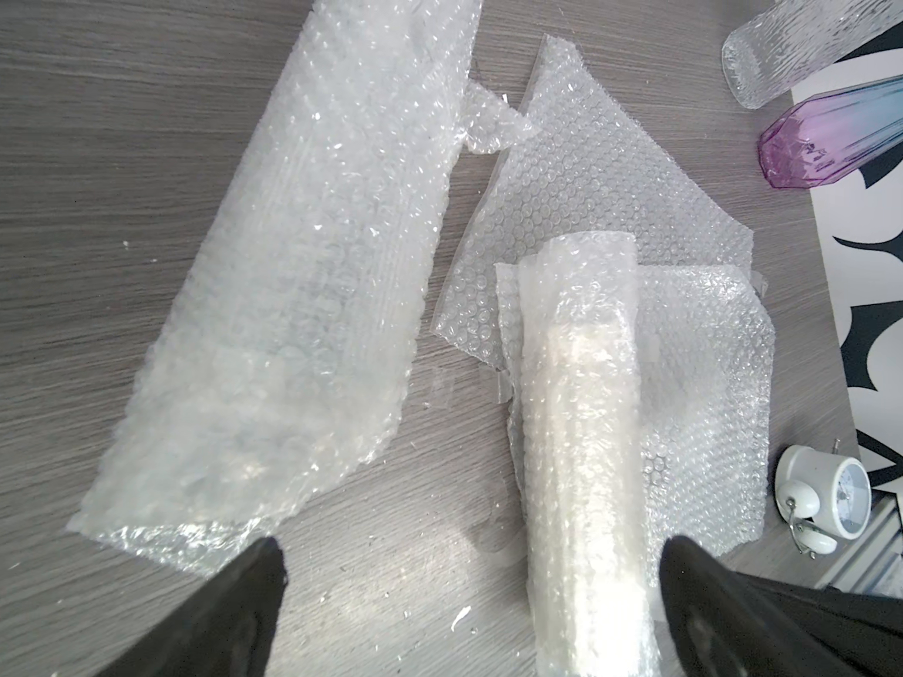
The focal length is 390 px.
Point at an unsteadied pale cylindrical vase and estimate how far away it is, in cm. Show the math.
Pixel: (586, 488)
Edge pixels: (525, 473), (641, 467)
Size in pixels = √((641 - 525)² + (473 - 467)²) = 116 px
Physical size ≈ 6.9 cm
Distance from the camera = focal length × physical size / size in pixels = 390 × 6.9 / 116 = 23.2 cm
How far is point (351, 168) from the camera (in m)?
0.149
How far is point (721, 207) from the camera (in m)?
0.419
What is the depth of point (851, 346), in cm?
56.4
